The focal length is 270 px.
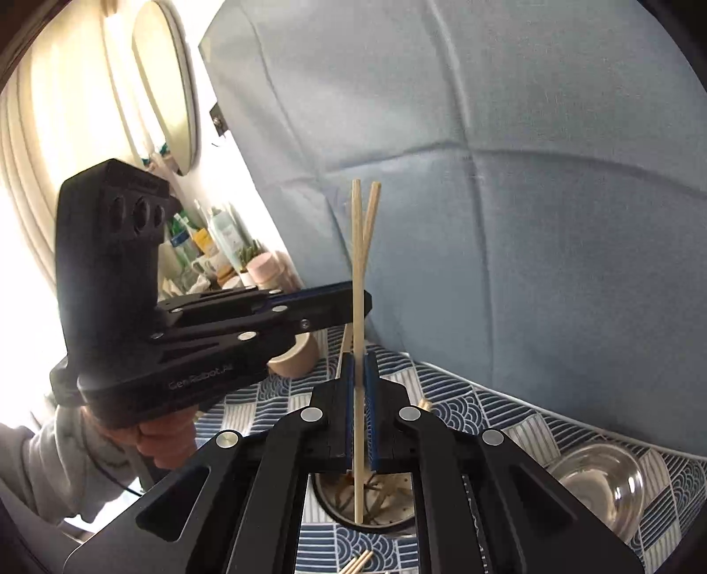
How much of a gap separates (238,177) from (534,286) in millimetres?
512

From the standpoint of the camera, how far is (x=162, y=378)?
69 millimetres

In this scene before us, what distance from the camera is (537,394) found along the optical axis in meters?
0.268

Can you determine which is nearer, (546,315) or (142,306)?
(142,306)

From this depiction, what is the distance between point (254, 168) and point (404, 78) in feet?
1.039

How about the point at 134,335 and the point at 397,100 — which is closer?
the point at 134,335

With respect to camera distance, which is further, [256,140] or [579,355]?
[256,140]

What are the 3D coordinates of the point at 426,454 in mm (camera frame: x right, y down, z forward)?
(19, 42, 61)

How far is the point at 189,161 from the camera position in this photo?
53.5 centimetres

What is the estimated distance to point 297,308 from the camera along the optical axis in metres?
0.132

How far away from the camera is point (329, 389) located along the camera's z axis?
0.313ft

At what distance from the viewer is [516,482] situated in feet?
0.164

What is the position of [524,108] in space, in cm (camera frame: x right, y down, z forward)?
(10.9, -11.7, 11.6)

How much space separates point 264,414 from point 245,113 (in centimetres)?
49.3

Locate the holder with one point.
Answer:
[376, 508]

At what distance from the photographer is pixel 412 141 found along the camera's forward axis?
0.193 metres

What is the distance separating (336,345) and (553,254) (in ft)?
1.391

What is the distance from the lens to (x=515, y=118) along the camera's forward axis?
126 mm

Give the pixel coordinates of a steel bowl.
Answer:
(597, 481)
